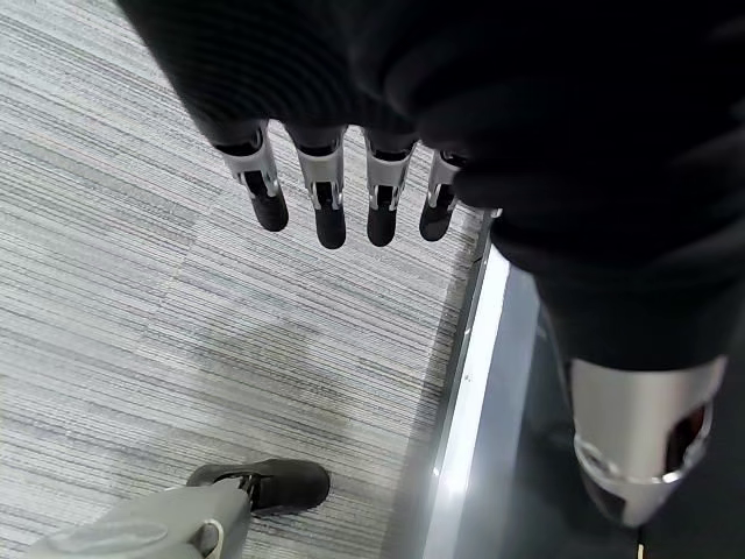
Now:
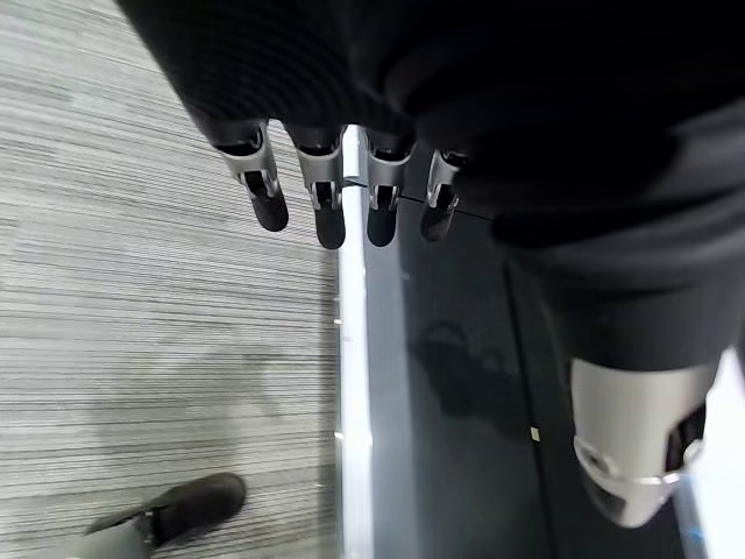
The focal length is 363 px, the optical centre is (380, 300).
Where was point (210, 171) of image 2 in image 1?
hidden
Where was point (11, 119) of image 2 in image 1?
hidden
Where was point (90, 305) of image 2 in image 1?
[252, 276]
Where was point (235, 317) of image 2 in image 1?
[362, 321]
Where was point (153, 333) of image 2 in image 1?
[293, 315]
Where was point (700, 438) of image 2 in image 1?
on the gripper
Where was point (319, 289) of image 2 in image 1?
[440, 316]
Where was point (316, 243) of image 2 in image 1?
[449, 272]
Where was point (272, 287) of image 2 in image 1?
[401, 302]
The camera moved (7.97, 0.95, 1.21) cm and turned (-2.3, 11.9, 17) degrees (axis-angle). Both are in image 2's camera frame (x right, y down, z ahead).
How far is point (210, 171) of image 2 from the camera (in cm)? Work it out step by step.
Same point in image 1: hidden, so can't triangulate
Depth ≈ 60.8 cm
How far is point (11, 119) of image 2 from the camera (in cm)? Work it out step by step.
Same point in image 1: hidden, so can't triangulate
Depth ≈ 52.0 cm
